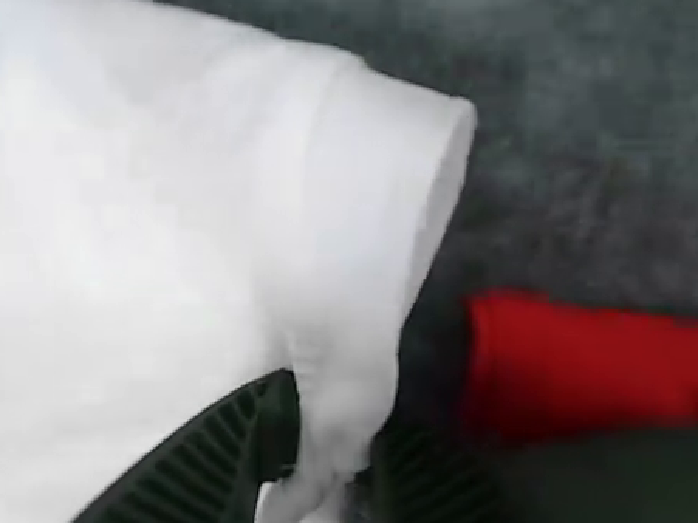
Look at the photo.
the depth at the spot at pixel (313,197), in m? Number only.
0.120

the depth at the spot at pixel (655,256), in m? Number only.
0.158

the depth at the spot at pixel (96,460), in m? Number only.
0.133

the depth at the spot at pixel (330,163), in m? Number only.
0.119

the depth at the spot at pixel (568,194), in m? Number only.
0.153

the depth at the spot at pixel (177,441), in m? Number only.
0.105

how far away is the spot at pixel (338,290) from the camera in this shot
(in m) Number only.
0.122

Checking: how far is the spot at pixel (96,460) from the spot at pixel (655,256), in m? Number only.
0.126

